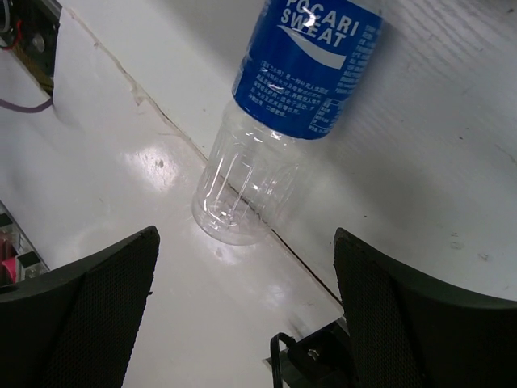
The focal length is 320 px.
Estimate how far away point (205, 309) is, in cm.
35.8
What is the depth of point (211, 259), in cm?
32.4
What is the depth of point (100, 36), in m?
0.317
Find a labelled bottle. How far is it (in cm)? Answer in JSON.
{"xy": [311, 48], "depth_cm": 14.8}
